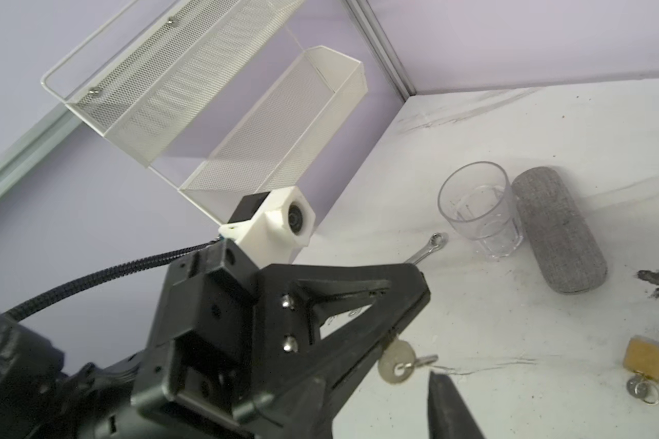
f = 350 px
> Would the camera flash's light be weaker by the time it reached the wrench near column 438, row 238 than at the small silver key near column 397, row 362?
Yes.
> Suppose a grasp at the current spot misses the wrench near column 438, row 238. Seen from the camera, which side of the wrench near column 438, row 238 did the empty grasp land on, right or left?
Left.
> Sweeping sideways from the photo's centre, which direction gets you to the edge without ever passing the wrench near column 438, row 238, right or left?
Left.
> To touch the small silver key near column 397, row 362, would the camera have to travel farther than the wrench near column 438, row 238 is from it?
No.
